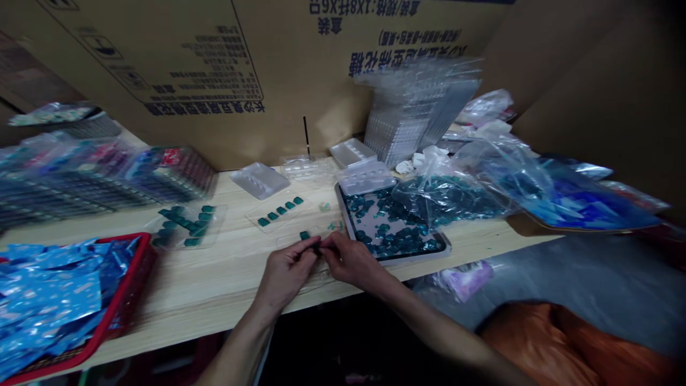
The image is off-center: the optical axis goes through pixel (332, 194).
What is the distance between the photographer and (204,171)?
1.593ft

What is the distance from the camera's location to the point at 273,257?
0.811ft

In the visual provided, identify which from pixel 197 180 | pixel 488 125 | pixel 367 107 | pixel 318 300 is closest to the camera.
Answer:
pixel 318 300

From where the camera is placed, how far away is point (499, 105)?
28.02 inches

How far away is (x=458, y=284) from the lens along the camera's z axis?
433 mm

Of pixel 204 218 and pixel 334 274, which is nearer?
pixel 334 274

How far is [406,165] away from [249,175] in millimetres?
481

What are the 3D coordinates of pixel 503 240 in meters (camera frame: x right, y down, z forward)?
(0.388, 0.137, 0.386)

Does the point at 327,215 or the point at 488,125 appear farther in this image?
the point at 488,125

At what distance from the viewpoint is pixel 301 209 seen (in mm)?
452

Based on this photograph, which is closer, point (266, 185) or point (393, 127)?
point (393, 127)

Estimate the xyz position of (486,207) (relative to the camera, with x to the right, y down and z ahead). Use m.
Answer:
(0.358, 0.039, 0.396)

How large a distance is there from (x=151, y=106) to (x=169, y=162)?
150mm

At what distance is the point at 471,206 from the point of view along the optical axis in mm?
389

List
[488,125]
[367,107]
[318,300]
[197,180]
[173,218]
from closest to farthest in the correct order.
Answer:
[318,300] → [173,218] → [197,180] → [367,107] → [488,125]

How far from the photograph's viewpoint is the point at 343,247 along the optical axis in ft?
0.868

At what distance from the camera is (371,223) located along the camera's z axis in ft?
1.366

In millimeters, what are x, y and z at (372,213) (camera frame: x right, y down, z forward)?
(103, 64, 443)

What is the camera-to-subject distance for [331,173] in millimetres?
521

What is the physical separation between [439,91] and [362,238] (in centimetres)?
45.5

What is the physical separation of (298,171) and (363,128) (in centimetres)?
29.0

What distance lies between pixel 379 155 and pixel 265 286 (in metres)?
0.487

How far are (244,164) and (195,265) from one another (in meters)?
0.371
